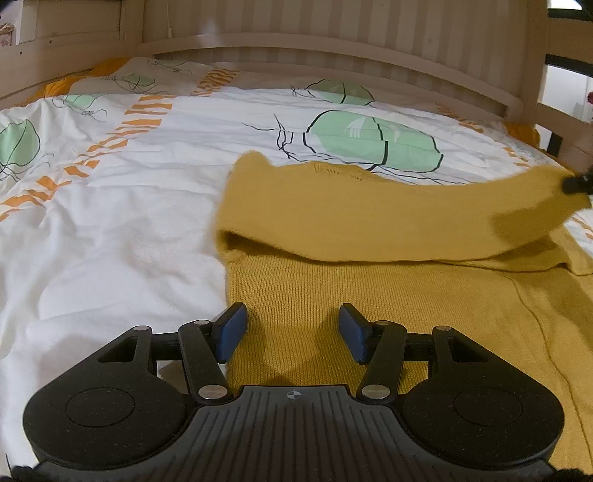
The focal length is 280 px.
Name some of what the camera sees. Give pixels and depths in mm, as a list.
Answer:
- mustard sweater (371, 308): 141 mm
- wooden rail (334, 48): 882 mm
- bed (111, 208): 198 mm

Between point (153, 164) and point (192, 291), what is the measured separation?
20.5 cm

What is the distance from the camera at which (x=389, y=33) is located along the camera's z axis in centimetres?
83.1

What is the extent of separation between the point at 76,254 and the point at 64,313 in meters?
0.05

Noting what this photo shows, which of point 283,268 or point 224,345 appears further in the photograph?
point 283,268

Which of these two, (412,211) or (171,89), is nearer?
(412,211)

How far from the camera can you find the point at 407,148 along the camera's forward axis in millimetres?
391

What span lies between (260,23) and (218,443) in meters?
1.26

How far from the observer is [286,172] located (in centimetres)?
24.9

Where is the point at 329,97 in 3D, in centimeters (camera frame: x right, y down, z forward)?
(10.5, -43.2, 70.6)

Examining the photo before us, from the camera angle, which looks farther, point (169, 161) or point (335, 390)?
point (169, 161)

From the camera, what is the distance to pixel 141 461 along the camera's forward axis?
0.04 m

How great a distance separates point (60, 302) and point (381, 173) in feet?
1.09

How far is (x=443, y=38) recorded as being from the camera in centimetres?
79.4

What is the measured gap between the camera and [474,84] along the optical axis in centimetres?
86.2

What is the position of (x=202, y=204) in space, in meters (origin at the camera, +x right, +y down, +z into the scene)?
(-0.073, -0.035, 0.213)

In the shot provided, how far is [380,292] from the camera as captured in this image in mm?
150

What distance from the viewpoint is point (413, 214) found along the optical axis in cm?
21.5
